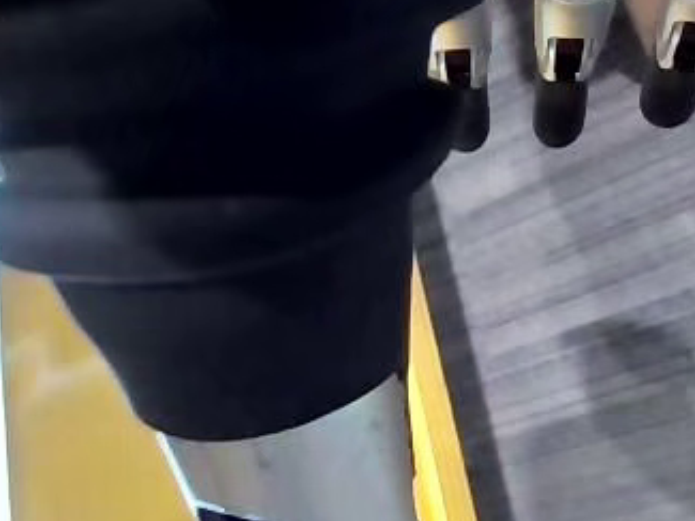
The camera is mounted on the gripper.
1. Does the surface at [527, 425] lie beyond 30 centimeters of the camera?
Yep.
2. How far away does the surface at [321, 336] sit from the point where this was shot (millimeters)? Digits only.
62
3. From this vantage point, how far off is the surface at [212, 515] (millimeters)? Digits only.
74
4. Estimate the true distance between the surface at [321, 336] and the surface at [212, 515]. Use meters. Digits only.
0.027
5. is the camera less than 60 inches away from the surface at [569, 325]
Yep.
